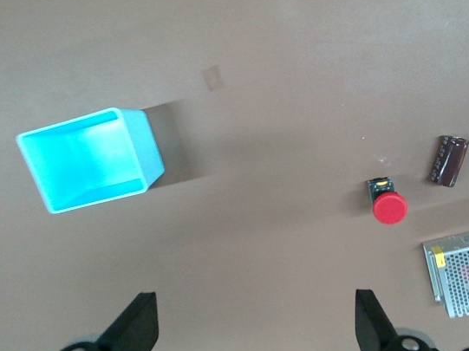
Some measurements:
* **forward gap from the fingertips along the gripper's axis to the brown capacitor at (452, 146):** 25.1 centimetres
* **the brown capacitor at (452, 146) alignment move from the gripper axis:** 22.2 centimetres right and 7.1 centimetres up
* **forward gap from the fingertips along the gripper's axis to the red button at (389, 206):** 22.0 centimetres
